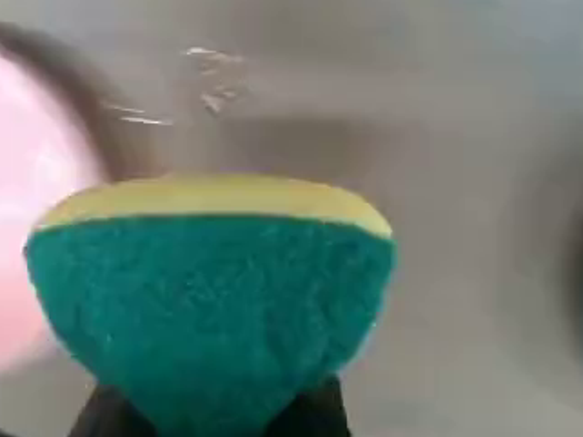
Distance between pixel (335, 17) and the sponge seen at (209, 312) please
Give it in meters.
That's roughly 0.17 meters.
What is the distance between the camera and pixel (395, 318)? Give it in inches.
Estimated at 12 inches.
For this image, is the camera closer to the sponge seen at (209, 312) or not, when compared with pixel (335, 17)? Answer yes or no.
yes
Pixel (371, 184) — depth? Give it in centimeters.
Around 29 centimeters.
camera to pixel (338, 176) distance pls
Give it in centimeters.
Estimated at 28 centimeters.
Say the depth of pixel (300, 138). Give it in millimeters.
The camera is 278 millimeters from pixel (300, 138).
